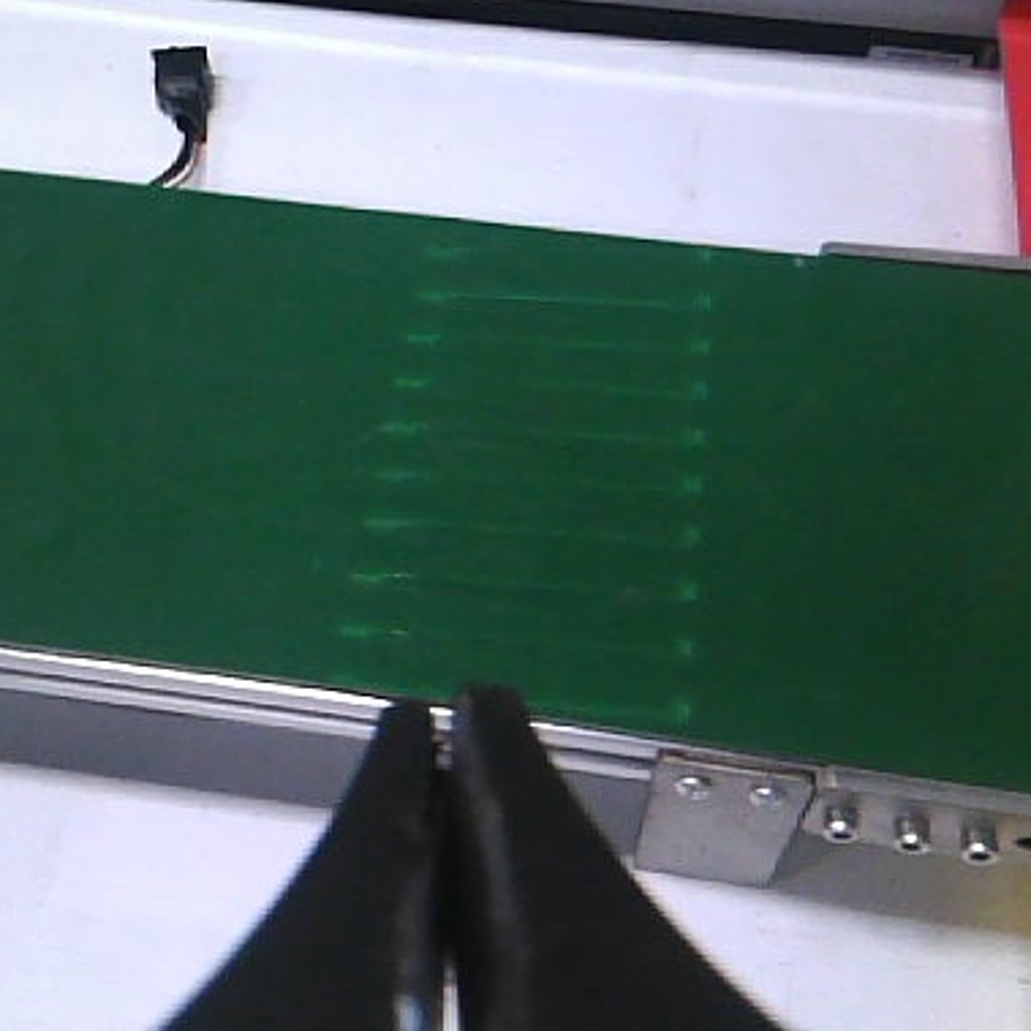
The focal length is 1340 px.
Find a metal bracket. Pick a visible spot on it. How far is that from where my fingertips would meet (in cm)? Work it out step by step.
Where the fingertips would meet: at (477, 801), depth ≈ 11.7 cm
Metal bracket: at (719, 820), depth ≈ 30.2 cm
Forward = object depth − fingertip depth = 30.2 − 11.7 = 18.5 cm
Right of the fingertips ≈ 5.9 cm
Down from the fingertips ≈ 5.5 cm
Total distance = √(forward² + right² + down²) = √(18.5² + 5.9² + 5.5²) = 20.2 cm
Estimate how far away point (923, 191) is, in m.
0.48
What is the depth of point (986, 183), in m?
0.48
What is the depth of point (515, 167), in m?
0.49
